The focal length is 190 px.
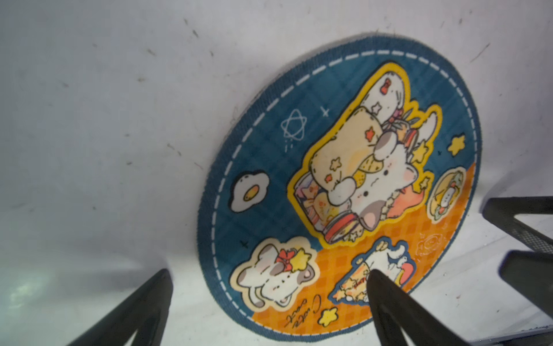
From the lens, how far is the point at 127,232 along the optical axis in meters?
0.084

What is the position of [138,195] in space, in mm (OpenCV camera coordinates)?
(-56, 10, 81)

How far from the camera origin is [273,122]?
3.30 inches

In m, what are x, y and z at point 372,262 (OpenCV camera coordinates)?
(0.065, 0.057, 0.127)

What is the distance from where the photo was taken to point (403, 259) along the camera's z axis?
13.6 cm

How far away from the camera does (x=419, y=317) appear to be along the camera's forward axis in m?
0.066

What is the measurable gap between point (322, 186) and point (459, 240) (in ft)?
0.455

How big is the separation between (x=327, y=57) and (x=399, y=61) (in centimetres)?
3.7

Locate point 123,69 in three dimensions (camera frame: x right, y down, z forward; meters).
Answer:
(-0.051, -0.032, 0.066)

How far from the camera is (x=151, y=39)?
0.216 ft

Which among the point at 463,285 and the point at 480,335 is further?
the point at 480,335

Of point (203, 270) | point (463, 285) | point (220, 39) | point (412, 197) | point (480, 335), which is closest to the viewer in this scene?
point (220, 39)

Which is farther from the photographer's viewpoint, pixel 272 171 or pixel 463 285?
pixel 463 285

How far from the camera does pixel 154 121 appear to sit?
2.90 inches

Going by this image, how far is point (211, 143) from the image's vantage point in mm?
81

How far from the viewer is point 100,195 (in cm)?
7.6

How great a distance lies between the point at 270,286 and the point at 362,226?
63 mm

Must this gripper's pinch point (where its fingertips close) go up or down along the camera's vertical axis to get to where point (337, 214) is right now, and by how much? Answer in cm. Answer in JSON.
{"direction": "up", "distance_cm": 2.8}

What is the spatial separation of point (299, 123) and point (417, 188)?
0.287 feet

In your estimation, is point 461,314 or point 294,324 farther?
point 461,314

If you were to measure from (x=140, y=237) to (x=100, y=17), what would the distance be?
0.077 metres

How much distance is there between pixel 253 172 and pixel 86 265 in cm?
8.2

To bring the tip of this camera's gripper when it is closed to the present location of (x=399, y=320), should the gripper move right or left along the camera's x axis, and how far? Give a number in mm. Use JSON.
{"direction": "right", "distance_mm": 48}

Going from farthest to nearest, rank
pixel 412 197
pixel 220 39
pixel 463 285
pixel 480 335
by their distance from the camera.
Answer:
pixel 480 335, pixel 463 285, pixel 412 197, pixel 220 39

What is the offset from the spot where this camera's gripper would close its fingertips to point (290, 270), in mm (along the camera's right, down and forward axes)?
(10, 3, 16)

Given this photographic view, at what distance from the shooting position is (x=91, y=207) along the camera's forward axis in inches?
3.01

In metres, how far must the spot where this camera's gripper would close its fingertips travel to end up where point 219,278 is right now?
0.029
